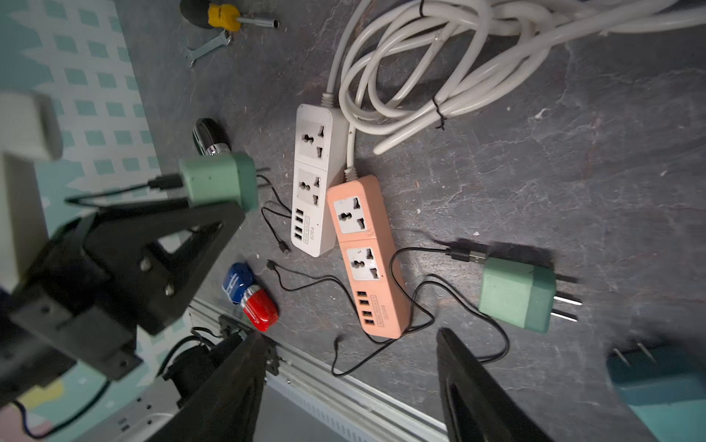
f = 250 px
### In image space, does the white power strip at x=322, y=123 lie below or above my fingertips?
In the image, the white power strip at x=322, y=123 is above the fingertips.

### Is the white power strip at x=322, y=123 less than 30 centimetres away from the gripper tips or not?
yes

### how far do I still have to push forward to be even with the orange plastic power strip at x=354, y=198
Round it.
Something like 17 centimetres.

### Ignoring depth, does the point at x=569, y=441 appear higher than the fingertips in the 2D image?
No.

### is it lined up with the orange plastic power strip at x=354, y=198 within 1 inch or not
yes

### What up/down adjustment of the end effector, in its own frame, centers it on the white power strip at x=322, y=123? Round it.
Move the gripper 5 centimetres up.

